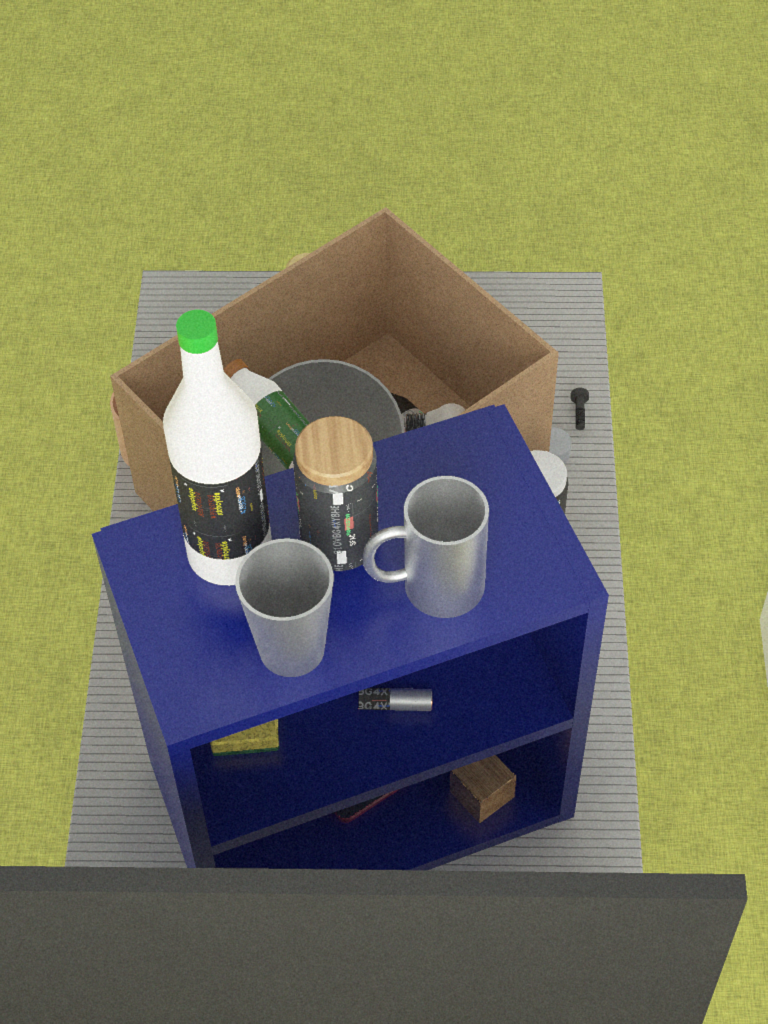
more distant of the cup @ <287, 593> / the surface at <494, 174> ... the surface at <494, 174>
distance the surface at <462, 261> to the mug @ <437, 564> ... 7 ft
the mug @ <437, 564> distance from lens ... 5 ft
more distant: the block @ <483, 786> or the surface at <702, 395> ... the surface at <702, 395>
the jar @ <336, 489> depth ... 5 ft
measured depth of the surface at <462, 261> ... 12 ft
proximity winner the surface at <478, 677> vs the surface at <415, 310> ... the surface at <478, 677>
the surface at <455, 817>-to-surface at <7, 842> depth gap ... 3 ft
